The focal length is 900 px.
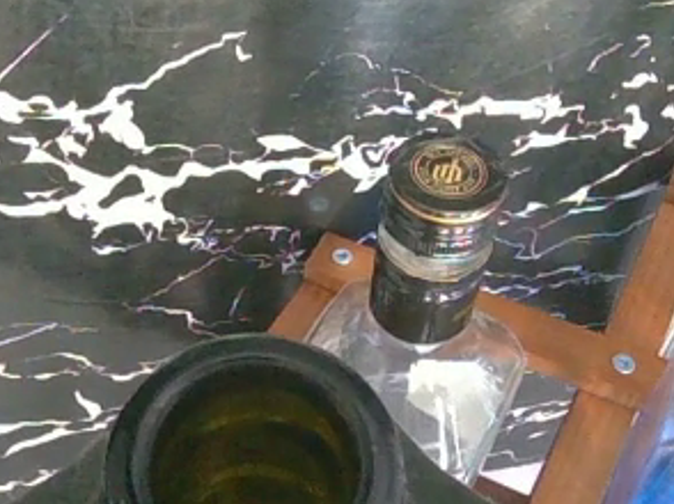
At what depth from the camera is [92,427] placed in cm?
38.9

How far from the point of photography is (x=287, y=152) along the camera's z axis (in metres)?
0.31

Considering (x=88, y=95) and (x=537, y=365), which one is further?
(x=537, y=365)

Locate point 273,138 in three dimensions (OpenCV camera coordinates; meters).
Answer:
(-0.021, -0.037, 0.299)

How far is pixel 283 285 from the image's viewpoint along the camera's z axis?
35.8 centimetres

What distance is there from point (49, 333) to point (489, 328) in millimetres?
164

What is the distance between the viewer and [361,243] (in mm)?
356

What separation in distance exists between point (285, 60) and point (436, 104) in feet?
0.20

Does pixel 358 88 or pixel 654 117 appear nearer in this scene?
pixel 358 88

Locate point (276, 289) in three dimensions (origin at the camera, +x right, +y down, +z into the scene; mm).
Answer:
(-25, 15, 359)

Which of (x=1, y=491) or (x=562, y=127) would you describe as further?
(x=1, y=491)

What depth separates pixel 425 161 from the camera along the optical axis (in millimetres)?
220

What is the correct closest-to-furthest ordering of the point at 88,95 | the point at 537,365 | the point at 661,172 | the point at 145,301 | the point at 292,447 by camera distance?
the point at 292,447 < the point at 88,95 < the point at 537,365 < the point at 145,301 < the point at 661,172

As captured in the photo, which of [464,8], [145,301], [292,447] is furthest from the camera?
[145,301]

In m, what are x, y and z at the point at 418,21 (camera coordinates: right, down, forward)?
(0.025, -0.071, 0.284)

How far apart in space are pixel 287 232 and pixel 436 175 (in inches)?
5.00

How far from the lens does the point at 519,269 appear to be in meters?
0.40

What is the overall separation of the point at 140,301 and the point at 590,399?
0.17m

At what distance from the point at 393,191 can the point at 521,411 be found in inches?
12.95

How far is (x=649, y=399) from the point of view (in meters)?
0.29

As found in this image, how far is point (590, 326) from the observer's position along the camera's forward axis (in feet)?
1.52

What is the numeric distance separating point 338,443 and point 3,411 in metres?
0.29

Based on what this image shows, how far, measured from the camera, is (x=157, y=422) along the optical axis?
0.337ft
